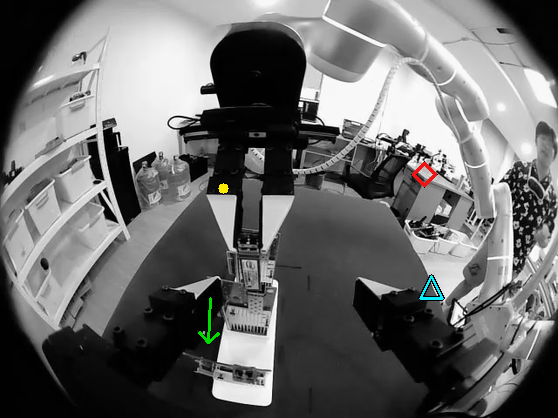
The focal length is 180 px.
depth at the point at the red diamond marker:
154.6 cm
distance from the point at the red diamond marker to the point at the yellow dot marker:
211.9 cm
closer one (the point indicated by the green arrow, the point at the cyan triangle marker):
the point indicated by the green arrow
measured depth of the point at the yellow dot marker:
14.0 cm
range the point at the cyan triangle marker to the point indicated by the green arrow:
50.0 cm
